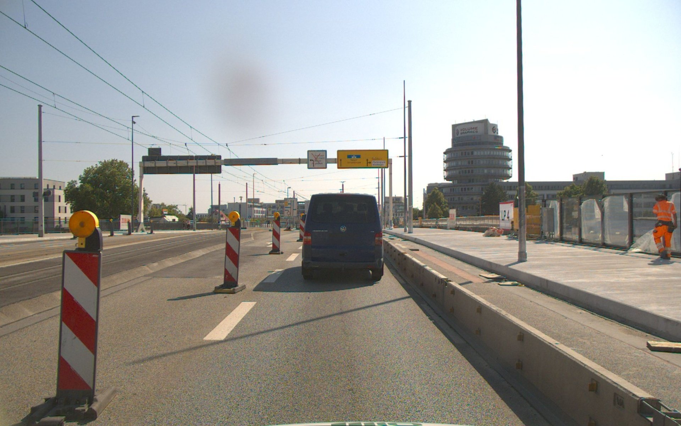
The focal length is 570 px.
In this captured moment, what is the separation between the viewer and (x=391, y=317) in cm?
852

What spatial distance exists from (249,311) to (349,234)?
3851mm

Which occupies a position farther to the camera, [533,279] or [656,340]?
[533,279]

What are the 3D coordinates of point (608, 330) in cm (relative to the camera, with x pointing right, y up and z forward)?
(371, -163, 810)

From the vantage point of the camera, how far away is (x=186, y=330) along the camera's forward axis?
24.3 ft

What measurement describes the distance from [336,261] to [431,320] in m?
4.25

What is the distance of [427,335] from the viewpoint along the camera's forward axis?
7302 millimetres

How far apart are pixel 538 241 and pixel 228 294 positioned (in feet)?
56.7

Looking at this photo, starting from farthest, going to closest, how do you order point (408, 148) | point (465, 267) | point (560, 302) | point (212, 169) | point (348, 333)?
point (212, 169) > point (408, 148) > point (465, 267) > point (560, 302) > point (348, 333)

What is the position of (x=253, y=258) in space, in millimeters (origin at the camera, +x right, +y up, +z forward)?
(-3039, -1533, 18775)

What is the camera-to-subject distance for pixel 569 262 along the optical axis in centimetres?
1519

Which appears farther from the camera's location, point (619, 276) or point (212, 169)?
point (212, 169)

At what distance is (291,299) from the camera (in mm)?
10287

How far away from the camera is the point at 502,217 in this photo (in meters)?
37.1

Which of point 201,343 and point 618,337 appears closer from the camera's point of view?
point 201,343

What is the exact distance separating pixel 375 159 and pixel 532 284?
52192 mm

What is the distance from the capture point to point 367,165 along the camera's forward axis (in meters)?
64.9

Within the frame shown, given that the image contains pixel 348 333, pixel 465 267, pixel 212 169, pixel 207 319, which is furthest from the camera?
pixel 212 169

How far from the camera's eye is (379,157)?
6495 centimetres

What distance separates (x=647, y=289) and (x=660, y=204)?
6.48 meters

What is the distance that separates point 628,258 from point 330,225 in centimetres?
884

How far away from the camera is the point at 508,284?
1328cm

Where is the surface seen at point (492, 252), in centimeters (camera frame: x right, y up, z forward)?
(504, -139, 1965)
